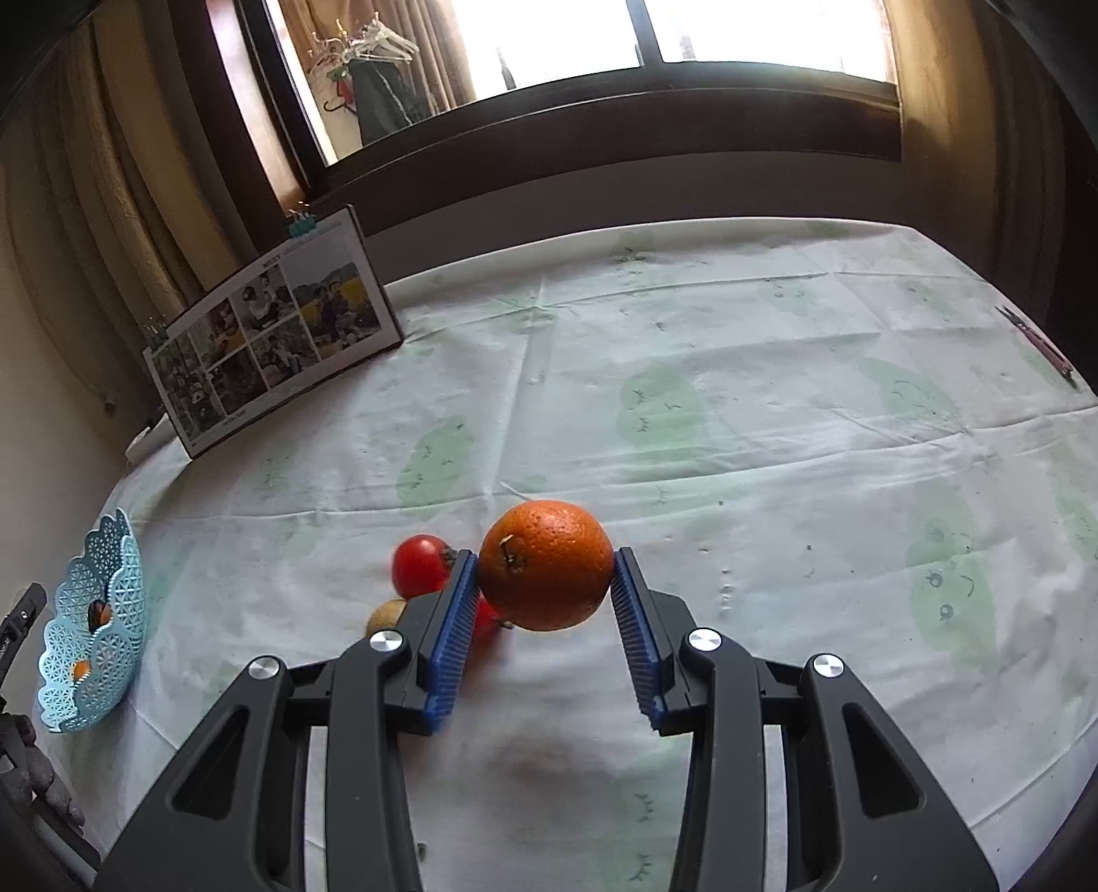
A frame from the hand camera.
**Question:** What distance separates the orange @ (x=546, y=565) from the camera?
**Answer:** 10.5 centimeters.

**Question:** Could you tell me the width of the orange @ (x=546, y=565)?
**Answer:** 3.7 centimeters.

